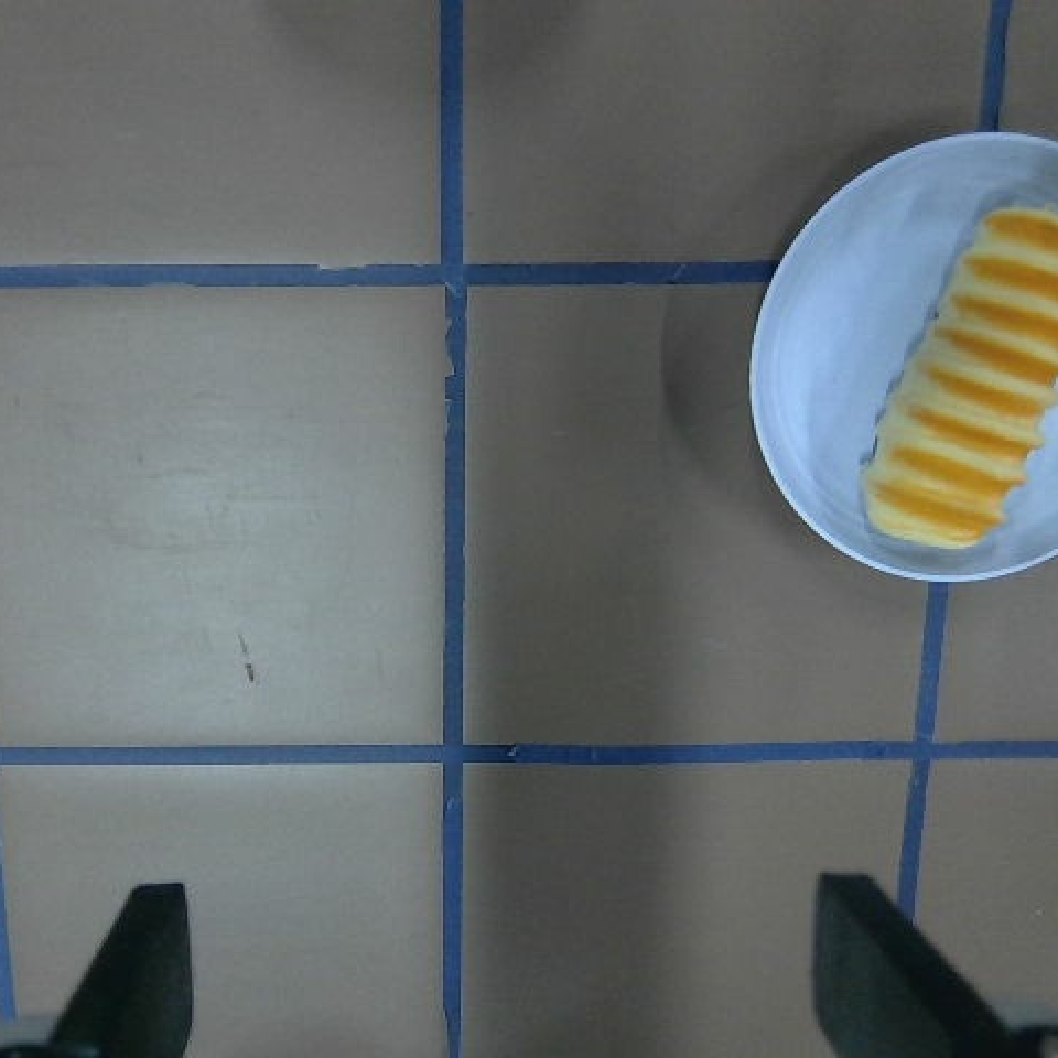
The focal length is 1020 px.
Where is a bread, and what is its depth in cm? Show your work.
Location: (981, 378)
Edges: (917, 349), (1050, 411)
Size in the image = √((1050 − 917)² + (411 − 349)²) = 147 px
Real size ≈ 6.2 cm
Depth = focal length × real size / size in the image = 1020 × 6.2 / 147 = 43.0 cm
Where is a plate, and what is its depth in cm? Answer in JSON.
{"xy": [807, 353], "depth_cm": 47.8}
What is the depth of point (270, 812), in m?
0.532
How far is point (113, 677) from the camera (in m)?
0.516
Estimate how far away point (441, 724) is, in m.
0.521
